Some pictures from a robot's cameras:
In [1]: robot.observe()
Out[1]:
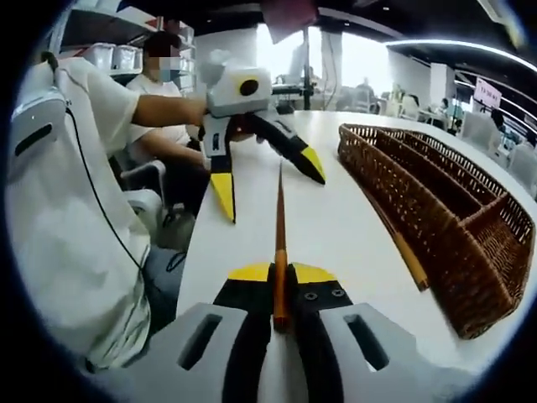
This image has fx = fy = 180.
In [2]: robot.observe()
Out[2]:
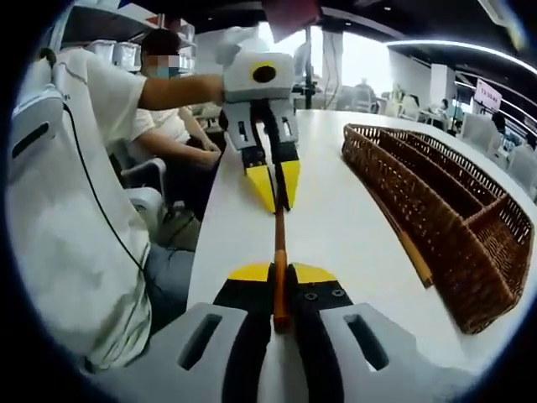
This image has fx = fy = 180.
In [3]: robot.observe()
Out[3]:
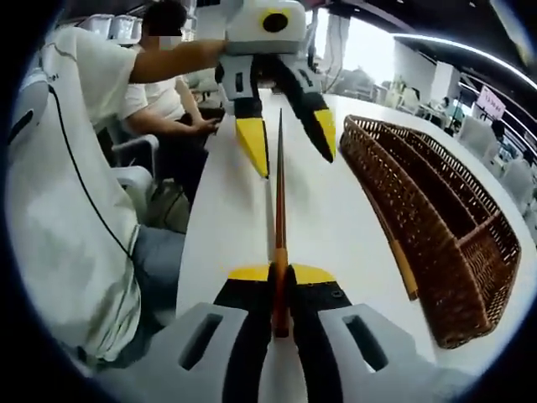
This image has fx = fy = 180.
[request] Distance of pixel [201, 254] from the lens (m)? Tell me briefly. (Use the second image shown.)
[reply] 0.13 m from the camera.
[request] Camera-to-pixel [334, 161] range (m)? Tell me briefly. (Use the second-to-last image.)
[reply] 0.28 m or so.
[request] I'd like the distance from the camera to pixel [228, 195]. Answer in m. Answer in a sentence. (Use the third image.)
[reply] It's roughly 0.17 m from the lens.
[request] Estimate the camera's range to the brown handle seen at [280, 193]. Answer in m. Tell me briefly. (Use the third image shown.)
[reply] 0.16 m from the camera.
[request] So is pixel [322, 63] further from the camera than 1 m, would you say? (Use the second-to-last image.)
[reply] Yes
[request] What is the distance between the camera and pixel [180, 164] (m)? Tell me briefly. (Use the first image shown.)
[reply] About 0.66 m.
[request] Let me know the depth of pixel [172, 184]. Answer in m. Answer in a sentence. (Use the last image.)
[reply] Pixel [172, 184] sits about 1.08 m away.
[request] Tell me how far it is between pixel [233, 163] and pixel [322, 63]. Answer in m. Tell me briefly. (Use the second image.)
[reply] Around 3.93 m, point to point.
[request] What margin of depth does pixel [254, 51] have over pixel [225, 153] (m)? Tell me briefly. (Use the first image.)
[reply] Roughly 2.67 m.
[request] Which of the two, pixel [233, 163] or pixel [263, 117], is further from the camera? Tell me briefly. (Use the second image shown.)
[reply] Pixel [233, 163], I'd say.
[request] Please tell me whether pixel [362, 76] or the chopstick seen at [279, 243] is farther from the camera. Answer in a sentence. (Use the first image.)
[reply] Pixel [362, 76] is further.
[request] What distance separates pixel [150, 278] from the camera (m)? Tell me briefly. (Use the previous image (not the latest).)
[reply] 0.26 m.
